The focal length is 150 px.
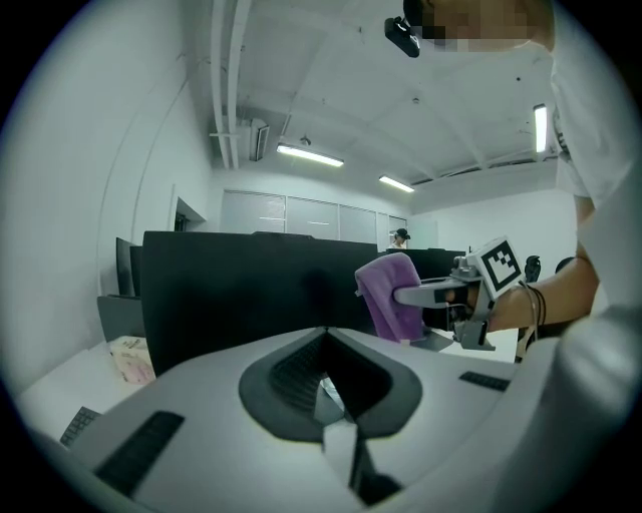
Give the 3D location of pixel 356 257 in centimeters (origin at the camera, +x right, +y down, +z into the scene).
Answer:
(8.9, 0.7, 39.0)

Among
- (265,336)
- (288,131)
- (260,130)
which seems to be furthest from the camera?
(288,131)

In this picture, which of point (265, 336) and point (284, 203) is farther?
point (284, 203)

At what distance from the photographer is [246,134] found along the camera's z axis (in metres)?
1.837

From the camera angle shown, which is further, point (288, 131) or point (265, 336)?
point (288, 131)

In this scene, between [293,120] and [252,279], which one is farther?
[293,120]

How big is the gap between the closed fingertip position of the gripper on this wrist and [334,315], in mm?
240

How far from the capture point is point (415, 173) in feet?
12.279

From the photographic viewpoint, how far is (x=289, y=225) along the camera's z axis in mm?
2857

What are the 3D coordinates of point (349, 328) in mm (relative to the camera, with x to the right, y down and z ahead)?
(67, 182, 347)

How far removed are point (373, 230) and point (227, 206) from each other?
3.341m

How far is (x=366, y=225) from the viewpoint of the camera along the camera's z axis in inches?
145.07

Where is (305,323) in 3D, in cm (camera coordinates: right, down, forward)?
(-3.5, 14.4, 29.7)

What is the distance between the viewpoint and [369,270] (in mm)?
236

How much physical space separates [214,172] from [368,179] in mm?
3583

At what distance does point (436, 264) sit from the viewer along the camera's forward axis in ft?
1.859

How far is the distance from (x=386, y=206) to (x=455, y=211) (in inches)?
76.91

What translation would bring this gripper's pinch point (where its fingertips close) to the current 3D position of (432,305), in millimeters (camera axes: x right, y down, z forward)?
(150, 20, 73)

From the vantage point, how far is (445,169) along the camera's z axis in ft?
10.505

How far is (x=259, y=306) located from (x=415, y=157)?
4384 millimetres

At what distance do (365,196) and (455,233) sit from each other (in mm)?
2671

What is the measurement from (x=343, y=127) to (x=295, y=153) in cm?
100.0

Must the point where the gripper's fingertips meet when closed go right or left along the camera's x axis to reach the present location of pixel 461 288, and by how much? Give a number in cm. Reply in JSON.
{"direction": "right", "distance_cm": 18.6}

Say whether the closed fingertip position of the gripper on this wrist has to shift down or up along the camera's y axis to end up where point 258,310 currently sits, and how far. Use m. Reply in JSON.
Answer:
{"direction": "down", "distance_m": 0.050}

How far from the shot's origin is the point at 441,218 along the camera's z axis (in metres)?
3.590

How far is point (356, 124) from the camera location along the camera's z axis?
2233 mm

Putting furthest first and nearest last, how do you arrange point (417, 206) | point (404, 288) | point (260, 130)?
1. point (417, 206)
2. point (260, 130)
3. point (404, 288)
